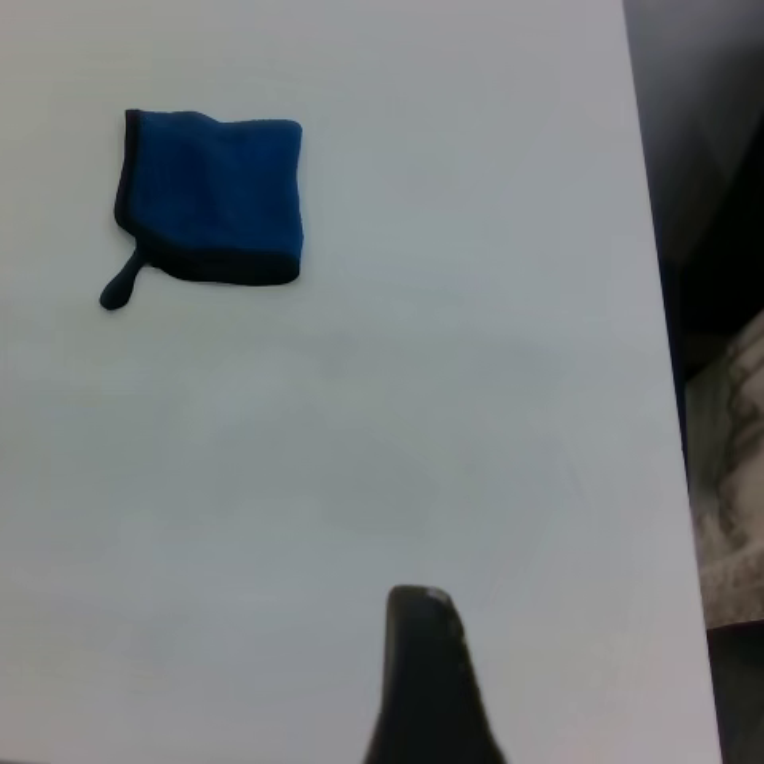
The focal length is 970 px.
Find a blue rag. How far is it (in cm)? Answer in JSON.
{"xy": [207, 194], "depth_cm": 58.0}
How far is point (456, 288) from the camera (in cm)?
56.3
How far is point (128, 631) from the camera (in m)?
0.471
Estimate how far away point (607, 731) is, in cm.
44.9
